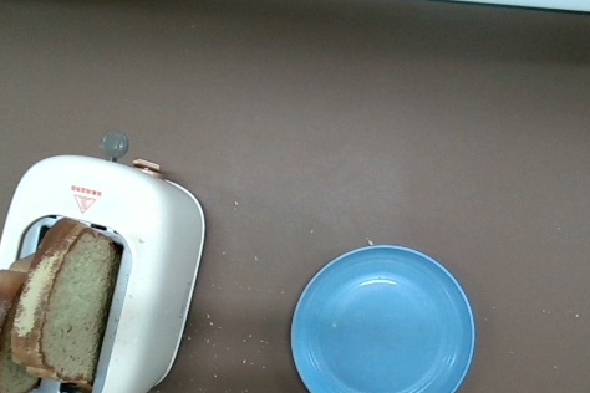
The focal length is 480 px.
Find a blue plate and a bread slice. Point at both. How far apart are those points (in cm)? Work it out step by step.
Blue plate: at (383, 321), depth ~ 53.8 cm
Bread slice: at (65, 299), depth ~ 31.6 cm
Difference across the image ~ 25.3 cm
Depth difference = 53.8 - 31.6 = 22.2 cm
Straight-line distance = sqrt(difference across the image**2 + depth difference**2) = sqrt(25.3**2 + 22.2**2) = 33.7 cm
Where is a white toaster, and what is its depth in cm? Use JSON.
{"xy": [151, 215], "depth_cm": 37.7}
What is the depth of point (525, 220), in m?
0.54
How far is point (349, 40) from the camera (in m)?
0.53
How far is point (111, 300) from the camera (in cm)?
39.0
